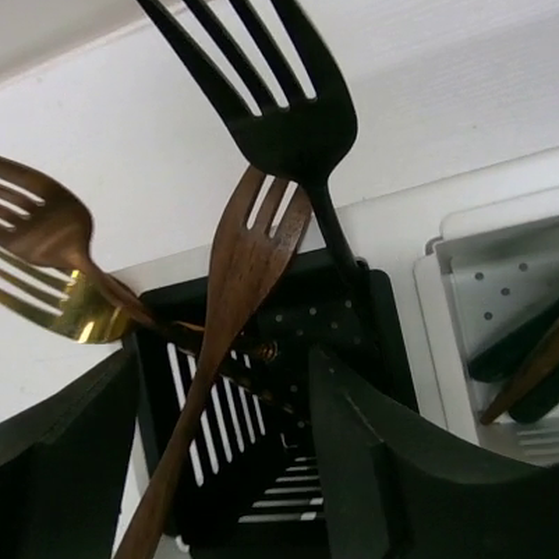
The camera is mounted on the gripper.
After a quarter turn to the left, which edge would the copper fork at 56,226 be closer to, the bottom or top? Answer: bottom
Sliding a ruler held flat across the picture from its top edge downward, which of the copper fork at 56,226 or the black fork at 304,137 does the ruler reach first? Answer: the black fork
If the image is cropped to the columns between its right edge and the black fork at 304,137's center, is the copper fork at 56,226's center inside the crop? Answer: no
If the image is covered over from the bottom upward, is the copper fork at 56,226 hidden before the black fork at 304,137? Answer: yes
